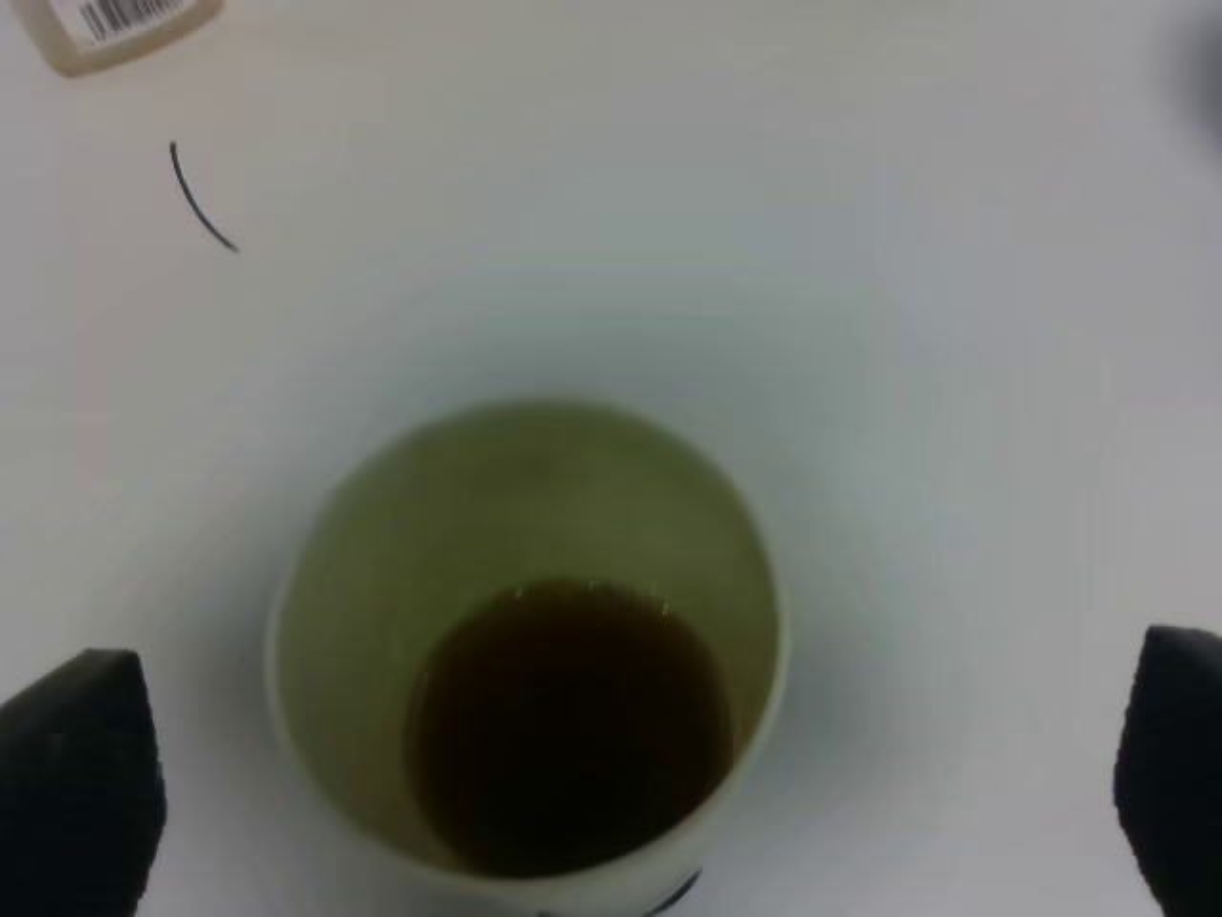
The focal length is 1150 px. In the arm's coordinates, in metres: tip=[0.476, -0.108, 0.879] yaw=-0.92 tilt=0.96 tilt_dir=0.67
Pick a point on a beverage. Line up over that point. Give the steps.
Beverage: at (569, 719)
Spot straight below the gripper: below the picture
Gap right in the picture ≈ -0.017 m
Gap up in the picture ≈ 0.044 m
Picture right, in the arm's axes = (cos(yaw), sin(yaw)) = (cos(-0.92), sin(-0.92)) = (0.606, -0.796)
Picture up, in the arm's axes = (-sin(yaw), cos(yaw)) = (0.796, 0.606)
Move = gap right * picture right + gap up * picture up = -0.017 * (0.606, -0.796) + 0.044 * (0.796, 0.606) = (0.025, 0.040) m
Goal = tip + move = (0.476, -0.108) + (0.025, 0.040) = (0.501, -0.068) m
Length of the move = sqrt(0.025^2 + 0.040^2) = 0.047 m
Already lined up (within 0.02 m)? 0.047 >= 0.02, so no
